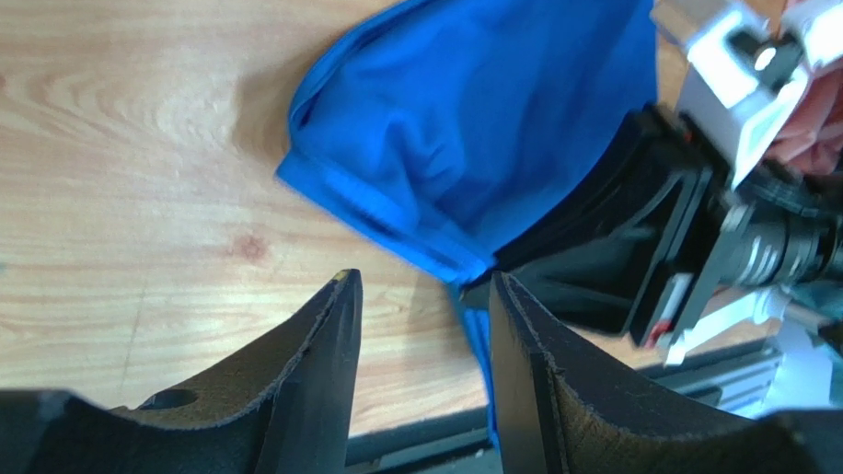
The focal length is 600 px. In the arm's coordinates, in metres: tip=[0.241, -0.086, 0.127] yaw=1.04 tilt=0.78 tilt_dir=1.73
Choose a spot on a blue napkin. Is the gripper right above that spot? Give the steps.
Blue napkin: at (462, 103)
Going straight down, the gripper lands at: (241, 157)
Error right in the picture ≈ 0.115 m
Error up in the picture ≈ 0.005 m
Picture right, in the arm's axes = (cos(yaw), sin(yaw)) = (cos(1.04), sin(1.04)) = (0.506, 0.862)
Picture up, in the arm's axes = (-sin(yaw), cos(yaw)) = (-0.862, 0.506)
Move = error right * picture right + error up * picture up = 0.115 * (0.506, 0.862) + 0.005 * (-0.862, 0.506) = (0.054, 0.102) m
Target = tip + move = (0.241, -0.086) + (0.054, 0.102) = (0.295, 0.016) m
Length of the move = sqrt(0.054^2 + 0.102^2) = 0.115 m
Lined up (within 0.02 m)? 0.115 >= 0.02, so no
